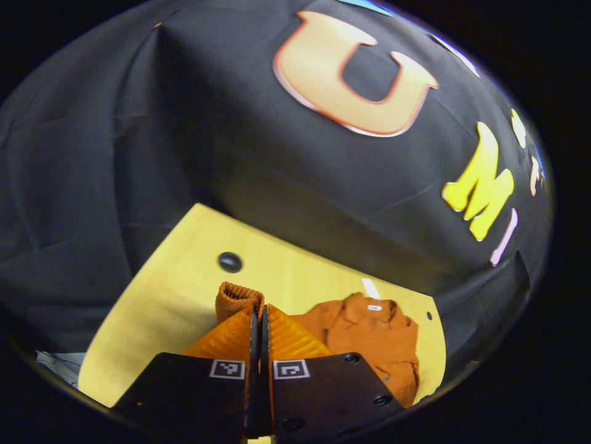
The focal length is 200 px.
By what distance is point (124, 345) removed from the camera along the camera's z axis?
0.123 metres

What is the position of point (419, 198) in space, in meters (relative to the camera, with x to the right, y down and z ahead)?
(0.256, -0.054, 0.344)

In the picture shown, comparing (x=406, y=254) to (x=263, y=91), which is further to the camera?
(x=406, y=254)

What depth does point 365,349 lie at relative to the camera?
11.37 inches

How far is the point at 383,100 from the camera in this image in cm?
24.8

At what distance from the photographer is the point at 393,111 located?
0.255 meters

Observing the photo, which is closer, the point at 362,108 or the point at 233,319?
the point at 233,319

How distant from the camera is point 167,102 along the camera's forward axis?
249 mm

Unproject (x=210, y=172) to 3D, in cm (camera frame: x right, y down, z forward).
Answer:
(-16.5, -11.3, 35.3)

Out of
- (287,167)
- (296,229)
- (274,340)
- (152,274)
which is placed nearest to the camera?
(274,340)

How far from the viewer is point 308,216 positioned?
0.402 metres

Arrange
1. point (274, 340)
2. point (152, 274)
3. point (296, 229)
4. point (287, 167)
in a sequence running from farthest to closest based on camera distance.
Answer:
point (296, 229) > point (287, 167) > point (152, 274) > point (274, 340)

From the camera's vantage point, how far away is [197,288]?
26.3 cm

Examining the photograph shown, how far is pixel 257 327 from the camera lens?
0.330 ft

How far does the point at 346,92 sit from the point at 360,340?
497 mm

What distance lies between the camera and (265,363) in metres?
0.066

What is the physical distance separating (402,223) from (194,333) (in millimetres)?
441

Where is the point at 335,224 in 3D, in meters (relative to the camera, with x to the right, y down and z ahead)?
(0.085, 0.006, 0.407)

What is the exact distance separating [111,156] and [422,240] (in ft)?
2.492

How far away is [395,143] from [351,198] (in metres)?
0.145

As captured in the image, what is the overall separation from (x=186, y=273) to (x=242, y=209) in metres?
0.198

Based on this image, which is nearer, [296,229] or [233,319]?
[233,319]

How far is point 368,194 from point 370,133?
12.6cm
